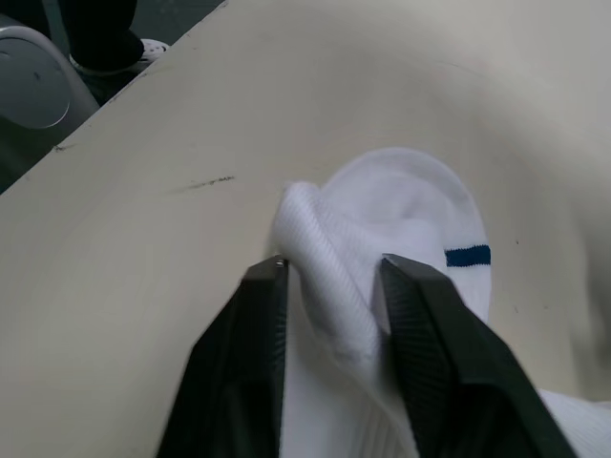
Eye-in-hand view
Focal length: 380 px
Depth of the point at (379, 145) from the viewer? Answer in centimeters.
14.9
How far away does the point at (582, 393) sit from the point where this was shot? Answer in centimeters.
13.8
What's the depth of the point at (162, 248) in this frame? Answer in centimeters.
10.4
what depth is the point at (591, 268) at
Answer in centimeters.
17.1
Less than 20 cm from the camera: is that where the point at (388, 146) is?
yes
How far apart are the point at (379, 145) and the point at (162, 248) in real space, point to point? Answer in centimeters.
9.1
